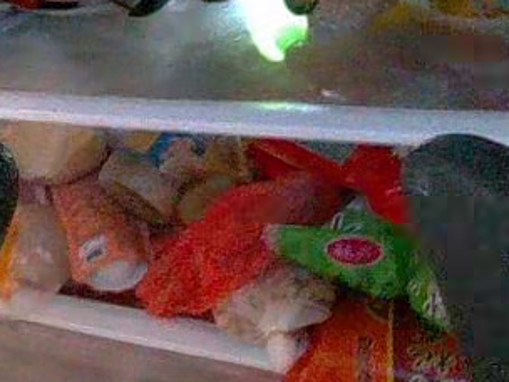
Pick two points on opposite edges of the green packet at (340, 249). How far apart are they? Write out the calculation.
Real size ≈ 5.6 cm
Opposite edges: (329, 278), (358, 208)
Size in pixels = √((358 − 329)² + (278 − 208)²) = 76 px
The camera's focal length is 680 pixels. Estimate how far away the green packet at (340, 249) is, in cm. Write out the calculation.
Distance = focal length × real size ÷ size in pixels = 680 × 5.6 ÷ 76 = 50.1 cm
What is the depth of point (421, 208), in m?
0.097
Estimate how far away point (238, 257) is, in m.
0.518
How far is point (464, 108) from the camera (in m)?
0.430
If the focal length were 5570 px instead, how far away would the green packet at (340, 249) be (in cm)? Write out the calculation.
Distance = focal length × real size ÷ size in pixels = 5570 × 5.6 ÷ 76 = 410.4 cm
